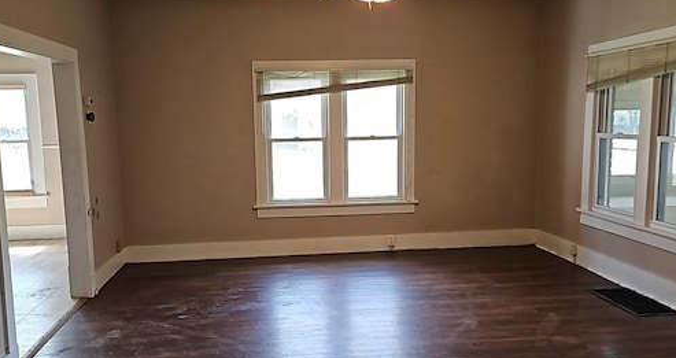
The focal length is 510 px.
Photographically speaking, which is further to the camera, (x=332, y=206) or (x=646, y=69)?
(x=332, y=206)

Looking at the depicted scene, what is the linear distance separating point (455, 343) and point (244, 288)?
189 centimetres

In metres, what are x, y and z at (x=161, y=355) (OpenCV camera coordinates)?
(-1.11, 1.11, 3.17)

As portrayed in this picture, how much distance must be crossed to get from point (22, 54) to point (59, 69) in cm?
70

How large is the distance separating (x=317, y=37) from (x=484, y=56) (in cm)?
179

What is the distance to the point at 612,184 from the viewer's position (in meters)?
4.63

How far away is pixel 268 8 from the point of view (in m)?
5.09

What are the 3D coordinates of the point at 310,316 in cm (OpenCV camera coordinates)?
(-21, 101, 379)

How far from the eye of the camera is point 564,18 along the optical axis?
16.8 feet

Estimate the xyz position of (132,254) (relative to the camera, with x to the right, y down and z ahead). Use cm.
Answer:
(-213, 78, 521)

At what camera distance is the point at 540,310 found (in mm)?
3881

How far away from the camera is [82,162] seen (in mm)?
4083

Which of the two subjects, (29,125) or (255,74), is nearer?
(255,74)

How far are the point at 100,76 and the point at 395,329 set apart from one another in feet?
11.3

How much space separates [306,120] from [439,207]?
173 centimetres

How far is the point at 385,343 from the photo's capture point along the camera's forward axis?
10.9 feet

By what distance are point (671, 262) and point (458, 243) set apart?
213cm

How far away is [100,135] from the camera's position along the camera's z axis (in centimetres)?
457

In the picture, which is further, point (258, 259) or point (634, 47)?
point (258, 259)

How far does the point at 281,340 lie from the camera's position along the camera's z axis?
11.1ft

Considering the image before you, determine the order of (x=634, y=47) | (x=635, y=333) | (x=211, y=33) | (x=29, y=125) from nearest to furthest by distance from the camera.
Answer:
(x=635, y=333)
(x=634, y=47)
(x=211, y=33)
(x=29, y=125)

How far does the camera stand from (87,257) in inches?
164

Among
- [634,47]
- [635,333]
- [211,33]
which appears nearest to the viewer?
[635,333]
